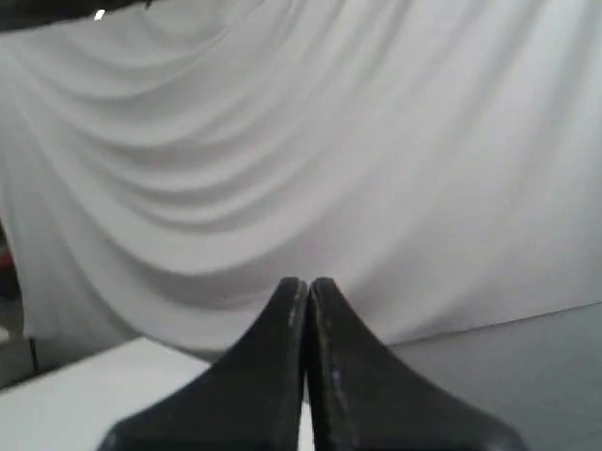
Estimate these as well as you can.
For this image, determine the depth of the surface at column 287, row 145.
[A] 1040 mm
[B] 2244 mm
A

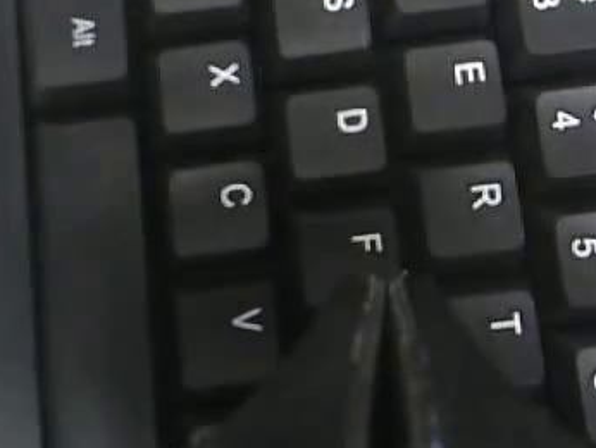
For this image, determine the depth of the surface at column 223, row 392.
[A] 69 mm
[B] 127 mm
B

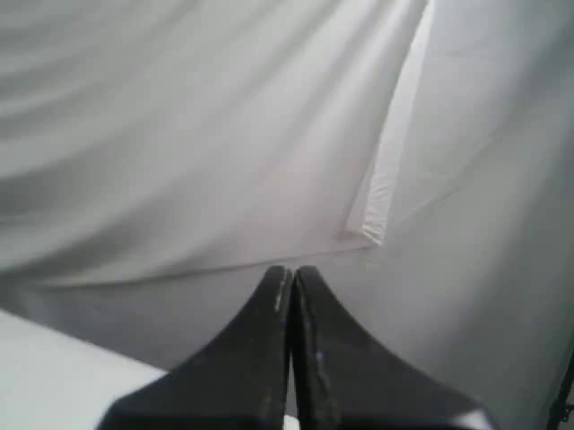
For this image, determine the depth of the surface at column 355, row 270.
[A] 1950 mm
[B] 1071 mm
B

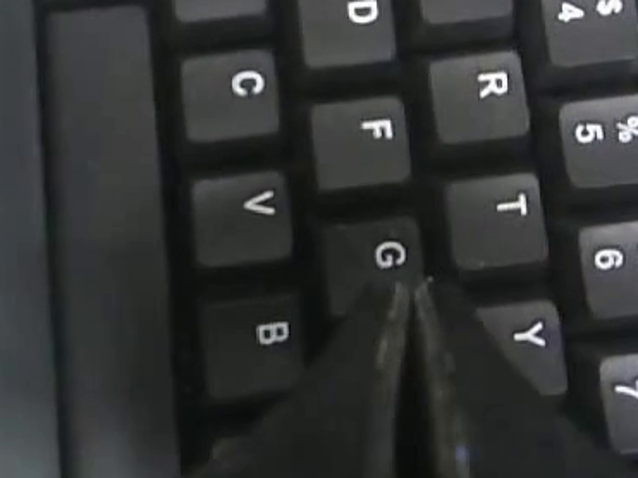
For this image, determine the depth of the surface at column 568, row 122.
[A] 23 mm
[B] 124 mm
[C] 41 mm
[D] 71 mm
B

